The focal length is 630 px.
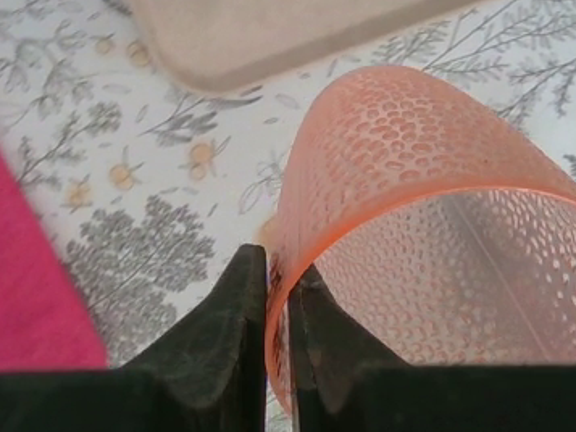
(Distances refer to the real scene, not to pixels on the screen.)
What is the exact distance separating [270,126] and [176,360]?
26.6 cm

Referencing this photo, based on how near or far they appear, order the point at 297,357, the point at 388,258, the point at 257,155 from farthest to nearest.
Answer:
the point at 257,155 > the point at 388,258 > the point at 297,357

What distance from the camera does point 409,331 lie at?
18.0cm

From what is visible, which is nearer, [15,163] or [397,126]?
[397,126]

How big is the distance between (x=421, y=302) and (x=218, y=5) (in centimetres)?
19.8

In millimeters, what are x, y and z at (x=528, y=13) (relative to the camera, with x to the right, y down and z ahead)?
(122, -103, 318)

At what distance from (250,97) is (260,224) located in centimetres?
7.3

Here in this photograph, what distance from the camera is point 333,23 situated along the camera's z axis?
1.041ft

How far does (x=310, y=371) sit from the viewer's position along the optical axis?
0.261ft

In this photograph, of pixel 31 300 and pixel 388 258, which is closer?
pixel 388 258

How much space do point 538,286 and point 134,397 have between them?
0.15 meters

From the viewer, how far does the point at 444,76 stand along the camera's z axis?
0.33 metres

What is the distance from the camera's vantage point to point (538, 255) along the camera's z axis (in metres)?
0.17

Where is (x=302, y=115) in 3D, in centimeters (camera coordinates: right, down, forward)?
(0.8, -5.4, 33.8)

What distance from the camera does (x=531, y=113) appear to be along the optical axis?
33.7 cm

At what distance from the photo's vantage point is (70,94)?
335mm

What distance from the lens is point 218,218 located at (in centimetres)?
36.1

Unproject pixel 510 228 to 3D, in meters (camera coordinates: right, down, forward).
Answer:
(0.062, 0.003, 0.178)

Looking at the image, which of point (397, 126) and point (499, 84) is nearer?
point (397, 126)

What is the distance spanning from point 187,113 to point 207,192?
0.05 metres

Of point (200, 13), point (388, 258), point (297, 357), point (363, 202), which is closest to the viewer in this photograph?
point (297, 357)

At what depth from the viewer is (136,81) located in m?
0.33

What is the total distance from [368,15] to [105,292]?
0.721ft
